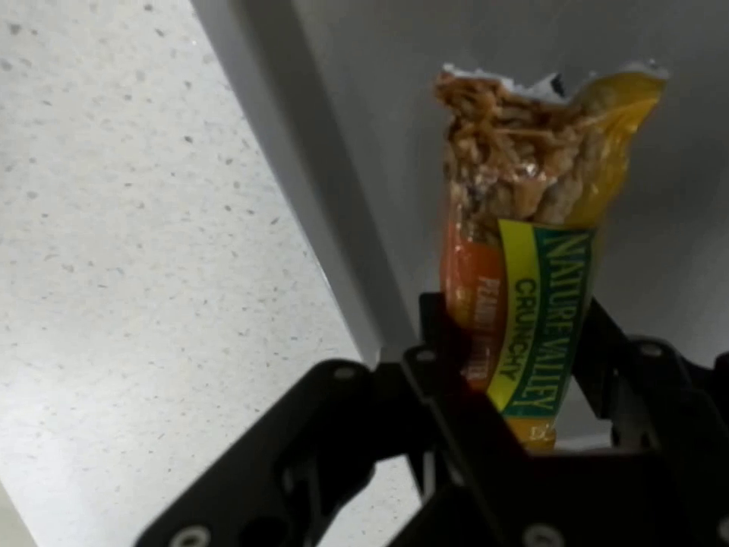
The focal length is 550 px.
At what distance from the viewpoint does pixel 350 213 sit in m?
0.187

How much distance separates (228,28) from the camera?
142mm

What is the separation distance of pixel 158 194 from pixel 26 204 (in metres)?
0.046

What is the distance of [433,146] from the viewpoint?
17.2 cm

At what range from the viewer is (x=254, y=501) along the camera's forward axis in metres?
0.086

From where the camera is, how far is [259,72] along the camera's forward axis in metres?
0.144

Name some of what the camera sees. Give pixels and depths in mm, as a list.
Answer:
- wrapped granola bar (528, 243): 126 mm

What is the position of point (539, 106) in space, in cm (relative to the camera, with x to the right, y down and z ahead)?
(3.7, -3.5, 11.3)

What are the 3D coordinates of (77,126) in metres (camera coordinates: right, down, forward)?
(-0.088, -0.045, 0.177)

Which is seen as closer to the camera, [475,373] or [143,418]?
[475,373]

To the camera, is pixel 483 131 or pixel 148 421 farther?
pixel 148 421

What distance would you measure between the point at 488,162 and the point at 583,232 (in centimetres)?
2.8

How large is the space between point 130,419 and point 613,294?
0.226 m

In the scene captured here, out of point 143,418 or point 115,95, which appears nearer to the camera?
point 115,95

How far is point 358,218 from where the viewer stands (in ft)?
0.620

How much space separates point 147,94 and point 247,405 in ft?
0.489

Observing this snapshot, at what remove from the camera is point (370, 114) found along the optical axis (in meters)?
0.166

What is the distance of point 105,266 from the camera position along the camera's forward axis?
0.213m
